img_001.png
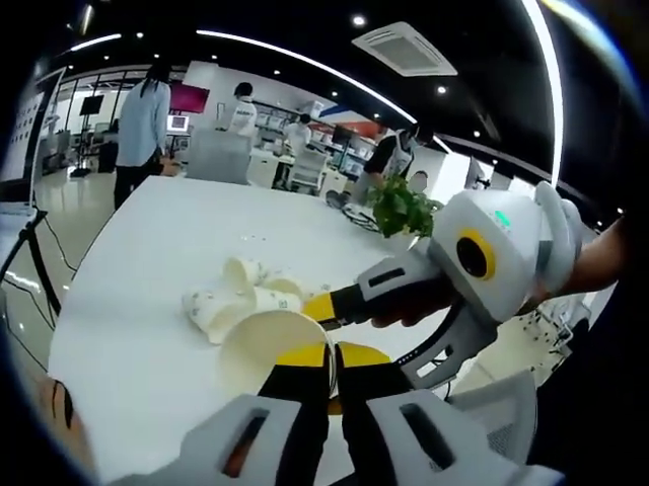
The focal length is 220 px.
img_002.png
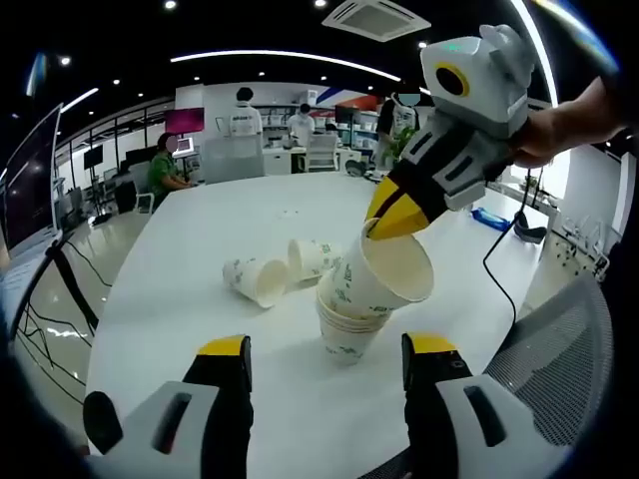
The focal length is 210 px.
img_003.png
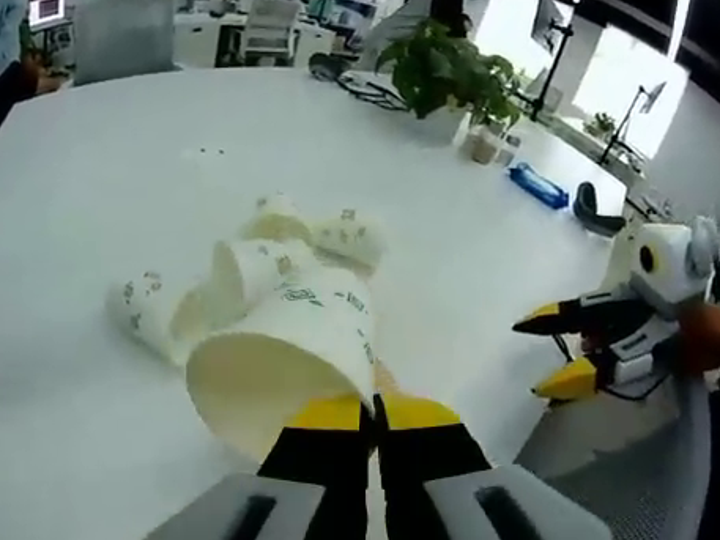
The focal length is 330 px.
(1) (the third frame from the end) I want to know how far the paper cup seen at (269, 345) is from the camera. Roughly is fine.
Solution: 11 cm
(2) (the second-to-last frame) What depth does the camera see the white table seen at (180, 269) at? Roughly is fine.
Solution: 36 cm
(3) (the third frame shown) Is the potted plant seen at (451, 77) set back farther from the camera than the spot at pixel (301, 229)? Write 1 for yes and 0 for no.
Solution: 1
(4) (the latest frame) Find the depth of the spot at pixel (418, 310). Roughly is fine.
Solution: 38 cm
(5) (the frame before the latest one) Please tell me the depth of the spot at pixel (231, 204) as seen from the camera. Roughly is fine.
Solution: 70 cm
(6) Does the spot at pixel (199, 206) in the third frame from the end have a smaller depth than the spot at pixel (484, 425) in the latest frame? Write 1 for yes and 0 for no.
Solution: 0
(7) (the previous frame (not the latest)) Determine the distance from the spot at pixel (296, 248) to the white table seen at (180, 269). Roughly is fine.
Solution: 25 cm
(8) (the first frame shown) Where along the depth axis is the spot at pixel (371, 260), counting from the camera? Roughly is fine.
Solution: 76 cm
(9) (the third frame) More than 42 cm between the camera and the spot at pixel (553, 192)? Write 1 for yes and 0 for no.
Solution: 1
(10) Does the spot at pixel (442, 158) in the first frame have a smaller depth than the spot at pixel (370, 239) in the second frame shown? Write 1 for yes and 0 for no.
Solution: 0
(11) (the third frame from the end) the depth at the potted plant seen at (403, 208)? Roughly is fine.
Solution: 79 cm
